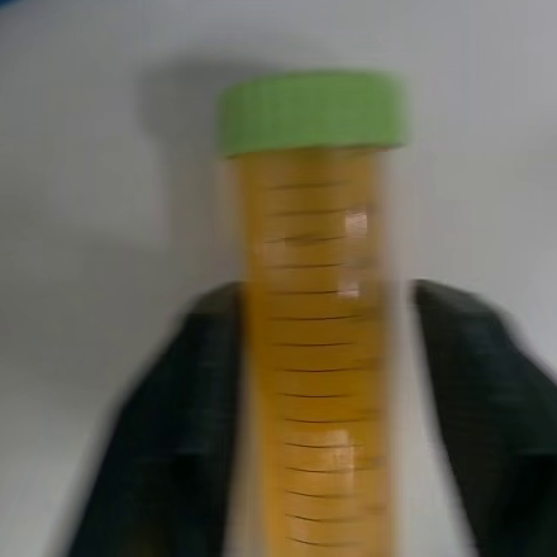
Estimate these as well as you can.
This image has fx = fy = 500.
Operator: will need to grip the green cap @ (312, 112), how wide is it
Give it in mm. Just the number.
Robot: 12
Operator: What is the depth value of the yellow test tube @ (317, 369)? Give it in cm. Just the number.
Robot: 9
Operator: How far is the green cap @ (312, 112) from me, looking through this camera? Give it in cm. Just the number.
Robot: 8
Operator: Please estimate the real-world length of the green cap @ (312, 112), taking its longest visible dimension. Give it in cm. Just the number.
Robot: 3
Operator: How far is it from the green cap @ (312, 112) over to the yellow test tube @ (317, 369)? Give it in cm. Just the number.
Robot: 5
